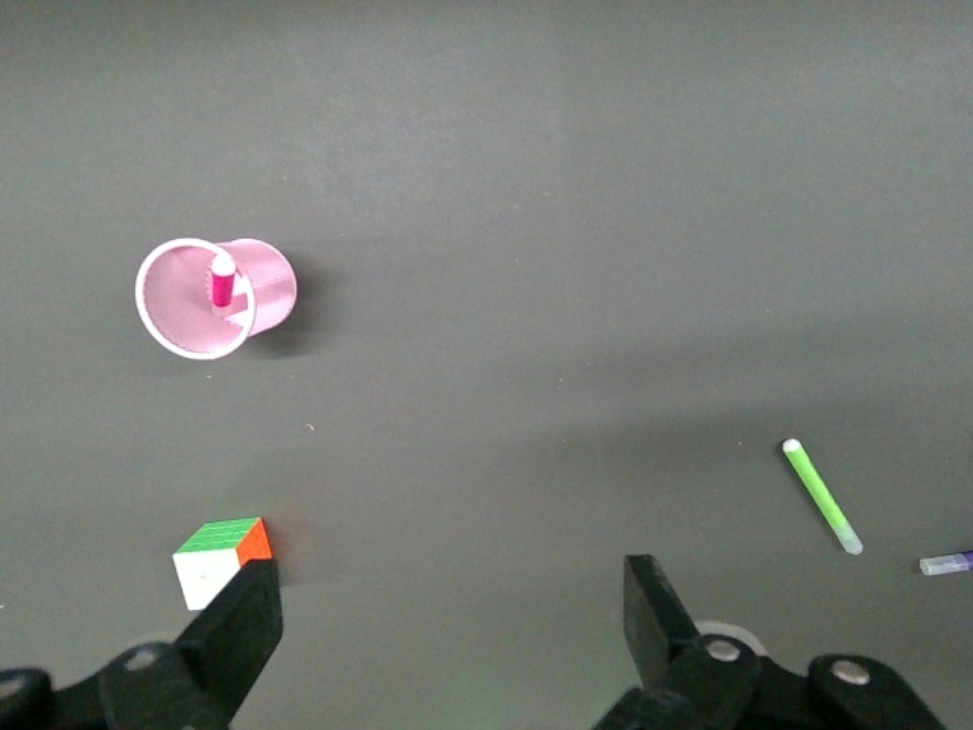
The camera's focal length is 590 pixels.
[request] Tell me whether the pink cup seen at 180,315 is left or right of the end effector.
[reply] left
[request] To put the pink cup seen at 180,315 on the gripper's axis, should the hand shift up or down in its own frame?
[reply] up
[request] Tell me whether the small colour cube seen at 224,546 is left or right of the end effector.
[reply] left
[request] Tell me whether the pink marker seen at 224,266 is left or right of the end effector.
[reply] left
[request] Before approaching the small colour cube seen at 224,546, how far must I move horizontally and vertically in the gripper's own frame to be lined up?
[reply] left by 23.4 cm and down by 13.0 cm
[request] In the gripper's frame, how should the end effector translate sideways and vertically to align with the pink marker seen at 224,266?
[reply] left by 17.8 cm and up by 11.4 cm
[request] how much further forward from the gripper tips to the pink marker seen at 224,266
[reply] about 25.9 cm
